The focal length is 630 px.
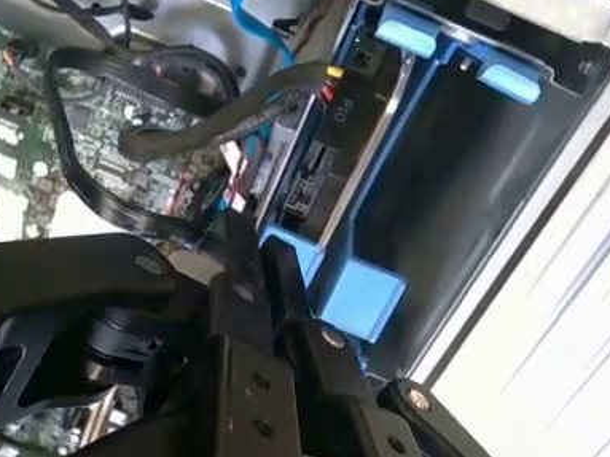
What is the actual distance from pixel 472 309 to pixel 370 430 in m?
0.116

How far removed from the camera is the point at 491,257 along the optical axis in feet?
0.645

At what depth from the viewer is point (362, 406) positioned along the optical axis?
10.0 cm

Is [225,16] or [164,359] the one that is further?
[225,16]

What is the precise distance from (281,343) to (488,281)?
94mm

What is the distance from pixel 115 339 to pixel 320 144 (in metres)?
0.112

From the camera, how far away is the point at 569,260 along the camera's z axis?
1.218ft

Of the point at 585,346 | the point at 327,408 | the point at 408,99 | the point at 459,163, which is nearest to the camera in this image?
the point at 327,408

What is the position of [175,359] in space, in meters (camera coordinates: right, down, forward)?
(-0.023, 0.023, 0.109)

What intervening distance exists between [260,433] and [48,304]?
0.036 meters

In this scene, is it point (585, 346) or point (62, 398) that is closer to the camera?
point (62, 398)

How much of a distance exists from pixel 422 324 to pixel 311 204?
60 millimetres

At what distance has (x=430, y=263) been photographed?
0.246 meters

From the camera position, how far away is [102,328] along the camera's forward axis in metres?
0.101

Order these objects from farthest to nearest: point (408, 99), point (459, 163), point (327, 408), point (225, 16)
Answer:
point (225, 16), point (459, 163), point (408, 99), point (327, 408)

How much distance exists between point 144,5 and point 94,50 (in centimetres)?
3.5

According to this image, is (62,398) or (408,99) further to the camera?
(408,99)

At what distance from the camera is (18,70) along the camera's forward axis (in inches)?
12.85

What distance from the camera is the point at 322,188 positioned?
205 millimetres

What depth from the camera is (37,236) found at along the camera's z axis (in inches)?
14.33

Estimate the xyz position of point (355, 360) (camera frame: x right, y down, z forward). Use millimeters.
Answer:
(10, 26, 122)

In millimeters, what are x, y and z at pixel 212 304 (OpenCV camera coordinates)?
(-16, 13, 109)

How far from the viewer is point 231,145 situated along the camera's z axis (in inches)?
11.21
